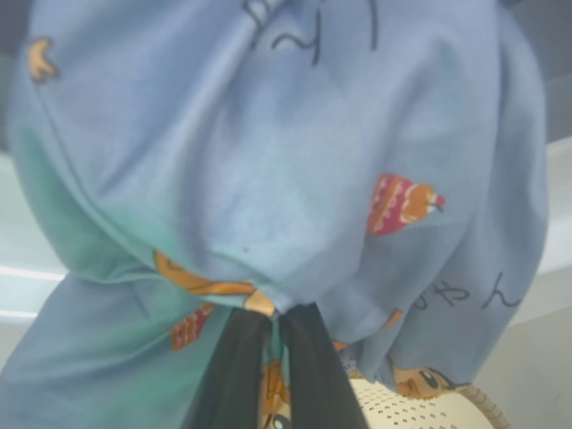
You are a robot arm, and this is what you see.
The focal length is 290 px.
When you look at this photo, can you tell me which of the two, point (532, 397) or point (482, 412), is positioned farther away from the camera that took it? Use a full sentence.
Given point (532, 397) and point (482, 412), the farther one from the lens is point (532, 397).
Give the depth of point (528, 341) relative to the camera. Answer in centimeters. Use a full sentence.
The distance from the camera to point (528, 341) comes out to 38.2 centimeters.
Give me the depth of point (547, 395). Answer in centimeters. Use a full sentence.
The range from the camera to point (547, 395) is 34.4 centimeters.
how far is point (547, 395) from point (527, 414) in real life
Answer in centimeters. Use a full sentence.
The real-world distance between point (527, 414) and point (547, 395) is approximately 4.3 centimeters.
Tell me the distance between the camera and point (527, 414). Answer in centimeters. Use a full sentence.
The distance between the lens and point (527, 414) is 32.9 centimeters.
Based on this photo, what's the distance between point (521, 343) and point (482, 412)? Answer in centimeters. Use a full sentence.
Between point (521, 343) and point (482, 412), the distance is 24.0 centimeters.
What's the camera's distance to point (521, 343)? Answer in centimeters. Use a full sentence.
Point (521, 343) appears at a camera distance of 37.9 centimeters.
